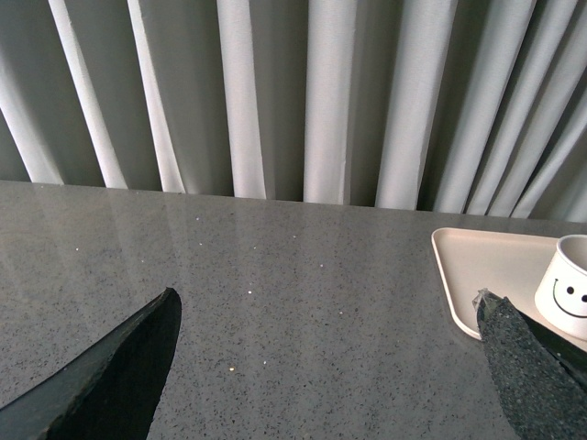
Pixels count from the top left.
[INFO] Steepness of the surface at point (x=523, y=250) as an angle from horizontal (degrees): 1°
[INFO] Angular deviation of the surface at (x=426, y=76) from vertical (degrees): 5°
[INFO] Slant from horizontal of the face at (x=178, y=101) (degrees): 85°
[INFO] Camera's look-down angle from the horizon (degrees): 31°
